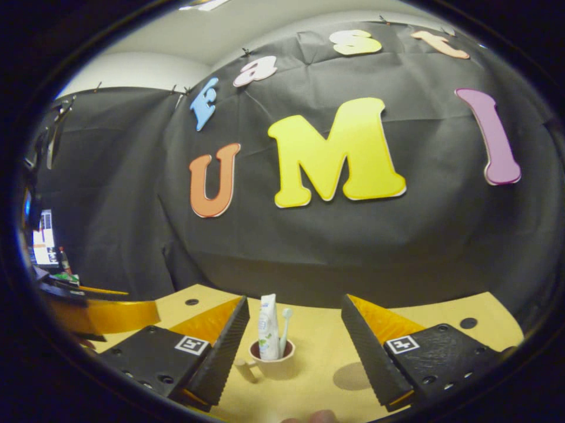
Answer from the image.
Q: please estimate depth for the spot at (388, 241)
A: 370 millimetres.
Q: please estimate depth for the spot at (298, 326)
A: 378 millimetres.
Q: please estimate depth for the spot at (379, 153)
A: 386 millimetres.
Q: please estimate depth for the spot at (312, 127)
A: 480 millimetres.
Q: please estimate depth for the spot at (210, 215)
A: 656 millimetres.
Q: please estimate depth for the spot at (378, 302)
A: 379 millimetres.
